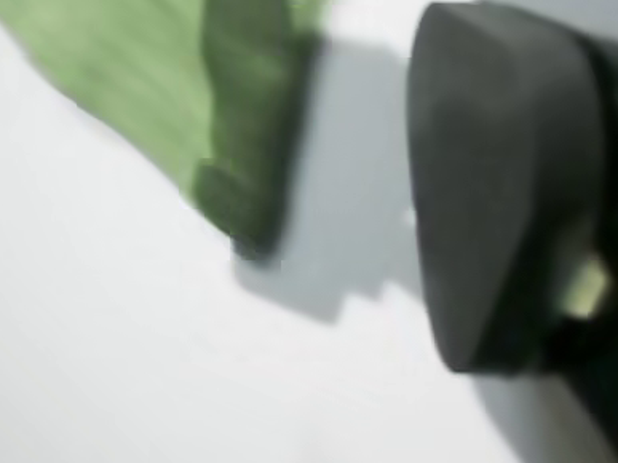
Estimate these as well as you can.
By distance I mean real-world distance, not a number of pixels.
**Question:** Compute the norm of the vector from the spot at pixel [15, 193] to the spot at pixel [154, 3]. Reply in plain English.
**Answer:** I get 94 millimeters.

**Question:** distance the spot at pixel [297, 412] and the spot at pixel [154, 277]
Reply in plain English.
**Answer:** Roughly 50 millimeters in a straight line.

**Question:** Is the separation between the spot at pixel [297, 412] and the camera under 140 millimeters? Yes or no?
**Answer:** No

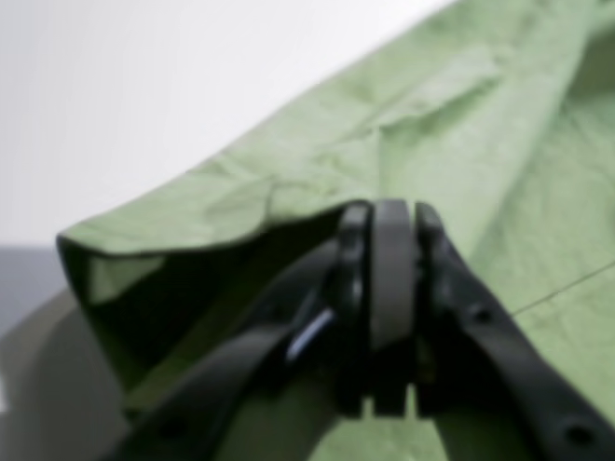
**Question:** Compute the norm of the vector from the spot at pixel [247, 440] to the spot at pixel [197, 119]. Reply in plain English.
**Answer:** I get 195 millimeters.

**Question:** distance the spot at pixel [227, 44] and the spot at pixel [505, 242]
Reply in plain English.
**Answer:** Roughly 160 millimeters in a straight line.

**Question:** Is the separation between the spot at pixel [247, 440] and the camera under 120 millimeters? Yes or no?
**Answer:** Yes

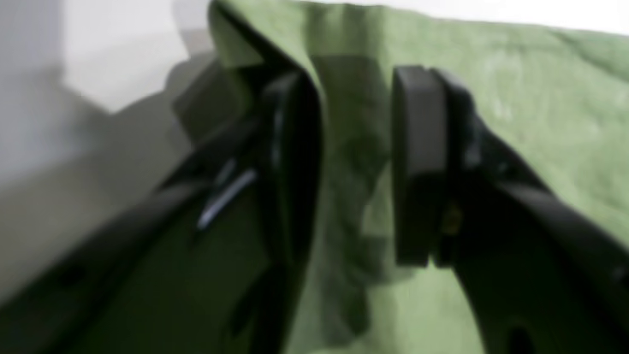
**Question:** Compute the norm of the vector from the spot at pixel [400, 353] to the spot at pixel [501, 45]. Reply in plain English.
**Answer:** I get 102 millimeters.

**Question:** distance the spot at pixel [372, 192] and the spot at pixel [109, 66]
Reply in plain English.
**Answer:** Roughly 76 millimeters in a straight line.

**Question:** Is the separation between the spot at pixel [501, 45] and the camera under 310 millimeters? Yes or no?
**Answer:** Yes

